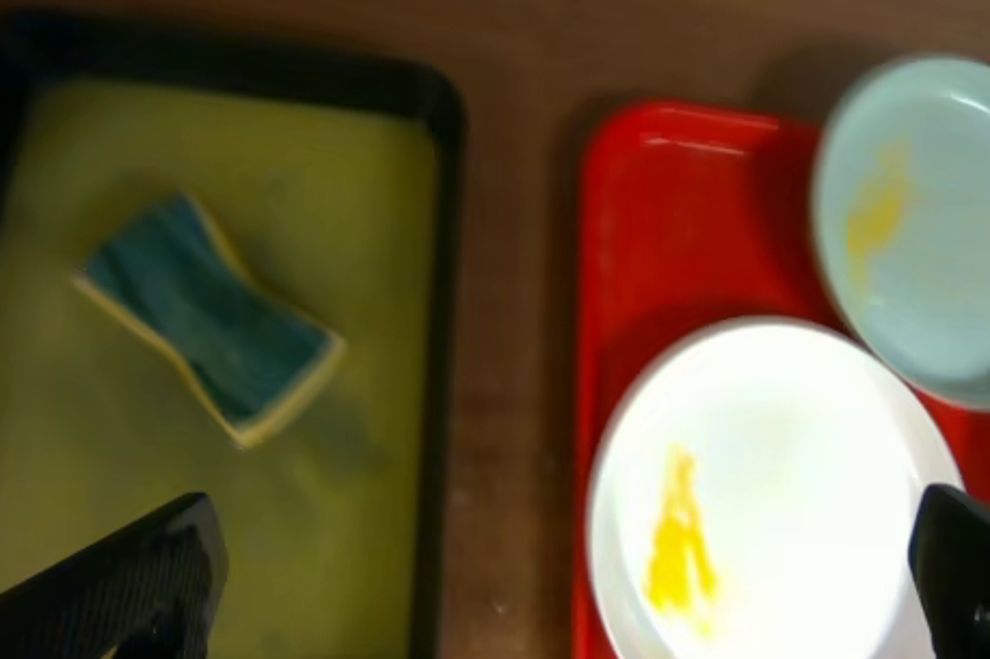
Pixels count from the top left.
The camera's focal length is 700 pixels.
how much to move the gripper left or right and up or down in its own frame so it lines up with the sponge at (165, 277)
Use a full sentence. It's 152 mm to the left and 42 mm down in the gripper's frame.
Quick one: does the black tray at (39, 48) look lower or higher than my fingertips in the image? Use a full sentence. In the image, the black tray at (39, 48) appears higher than the fingertips.
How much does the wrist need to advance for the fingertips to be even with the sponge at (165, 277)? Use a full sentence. The fingertips would draw even with the sponge after a forward move of 164 mm.
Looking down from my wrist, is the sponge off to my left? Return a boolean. True
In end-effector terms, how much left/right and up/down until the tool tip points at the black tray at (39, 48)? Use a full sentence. The in-plane displacement between the gripper axis and the black tray amounts to 216 mm to the left and 33 mm up.
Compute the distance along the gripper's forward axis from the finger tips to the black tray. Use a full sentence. In the pointing direction, the distance still to close between the jaws and the black tray is 222 mm.
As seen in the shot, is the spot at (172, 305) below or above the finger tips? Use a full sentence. In the shot, the spot at (172, 305) is above the finger tips.
